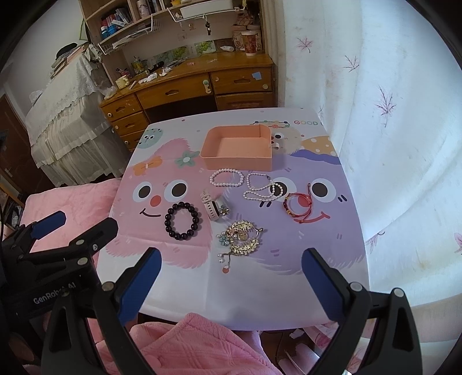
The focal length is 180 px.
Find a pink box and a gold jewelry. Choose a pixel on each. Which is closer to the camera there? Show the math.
Pink box: pixel (242, 147), depth ≈ 48.1 cm
Gold jewelry: pixel (234, 237), depth ≈ 35.5 cm
Compare the depths: 35.5 < 48.1
Closer to the camera: gold jewelry
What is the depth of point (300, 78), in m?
0.49
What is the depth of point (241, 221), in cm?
36.7
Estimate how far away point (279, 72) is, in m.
0.66
